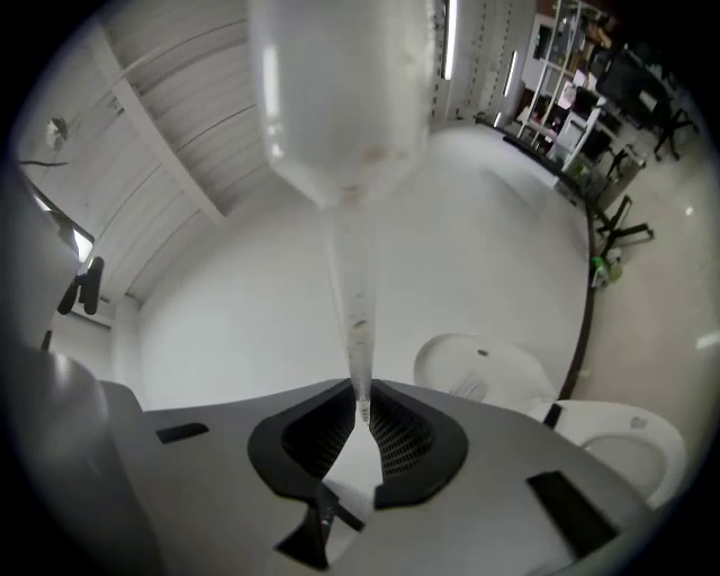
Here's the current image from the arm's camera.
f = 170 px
Question: What depth would a depth sensor at the camera report for pixel (401, 264), in centimeters? Use a full sentence.
Answer: The depth of pixel (401, 264) is 104.3 cm.

Question: Which is further off, pixel (501, 291) or pixel (450, 172)? Use a full sentence.
Answer: In terms of distance to the camera, between pixel (501, 291) and pixel (450, 172) the larger belongs to pixel (450, 172).

Question: Between pixel (437, 260) and pixel (437, 182), which is further from where the shot was taken? Use a full sentence.
Answer: Of the two, pixel (437, 182) and pixel (437, 260), the farther is pixel (437, 182).

Question: I want the one farther from the camera, pixel (465, 206) or pixel (485, 257). Use a full sentence.
Answer: Out of pixel (465, 206) and pixel (485, 257), the one further from the camera is pixel (465, 206).

